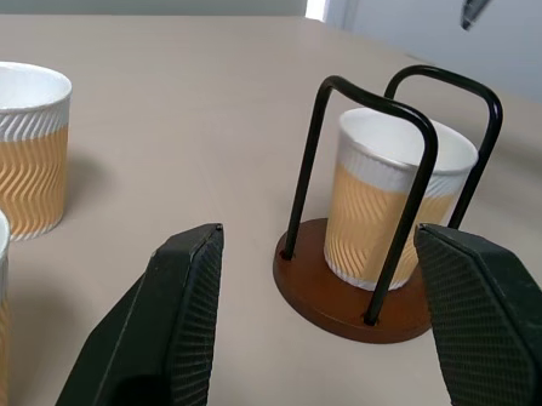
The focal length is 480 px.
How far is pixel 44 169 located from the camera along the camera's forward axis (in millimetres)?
255

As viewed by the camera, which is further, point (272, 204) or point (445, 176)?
point (272, 204)

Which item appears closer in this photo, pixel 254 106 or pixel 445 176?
pixel 445 176

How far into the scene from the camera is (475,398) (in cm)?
7.4

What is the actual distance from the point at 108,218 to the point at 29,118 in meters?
0.09

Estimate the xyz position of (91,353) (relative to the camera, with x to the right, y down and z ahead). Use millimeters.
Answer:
(-24, 21, 65)

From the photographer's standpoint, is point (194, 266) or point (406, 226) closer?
point (194, 266)

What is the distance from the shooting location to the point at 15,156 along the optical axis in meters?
0.24

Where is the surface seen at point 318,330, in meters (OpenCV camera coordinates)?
(0.025, 0.068, 0.255)

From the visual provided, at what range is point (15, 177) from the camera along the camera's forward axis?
248mm

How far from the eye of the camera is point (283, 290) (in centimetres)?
27.3

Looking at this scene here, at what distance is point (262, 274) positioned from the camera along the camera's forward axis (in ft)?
0.94

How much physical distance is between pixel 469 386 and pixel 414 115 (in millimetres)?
135

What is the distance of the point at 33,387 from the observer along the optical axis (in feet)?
0.66

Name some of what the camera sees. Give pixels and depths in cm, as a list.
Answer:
- cup (394, 207): 23.5 cm

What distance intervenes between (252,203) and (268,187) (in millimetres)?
28

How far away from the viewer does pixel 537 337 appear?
63mm

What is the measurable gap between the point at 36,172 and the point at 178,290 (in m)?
0.21
